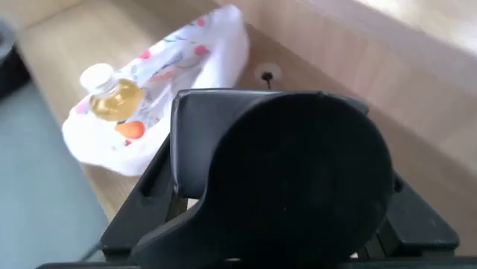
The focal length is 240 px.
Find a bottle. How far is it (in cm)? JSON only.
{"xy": [120, 105], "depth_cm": 32.2}
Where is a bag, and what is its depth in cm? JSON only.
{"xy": [196, 60], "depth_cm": 51.1}
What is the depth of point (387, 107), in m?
0.44
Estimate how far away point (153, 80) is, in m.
0.51
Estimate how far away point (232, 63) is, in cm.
46.9
